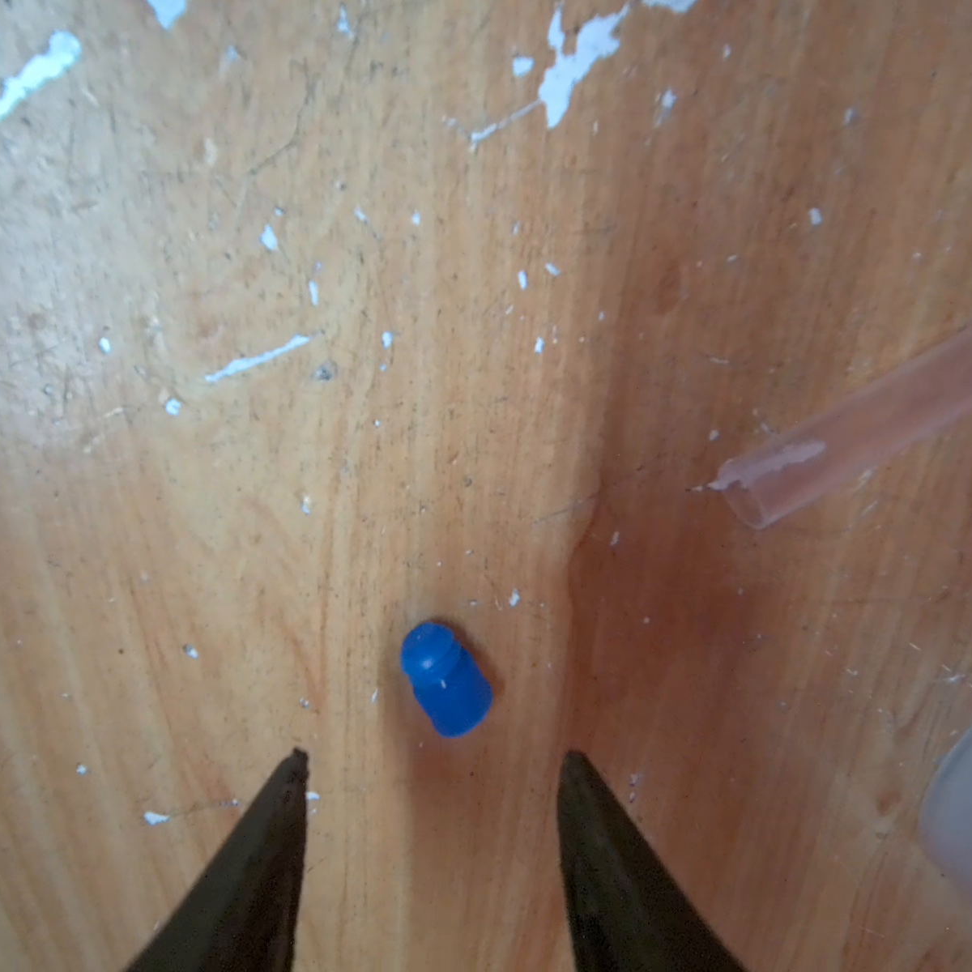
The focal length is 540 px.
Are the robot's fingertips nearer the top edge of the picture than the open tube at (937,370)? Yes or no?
No.
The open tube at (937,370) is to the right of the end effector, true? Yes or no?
Yes.
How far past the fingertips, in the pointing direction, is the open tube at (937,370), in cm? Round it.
It's 6 cm.
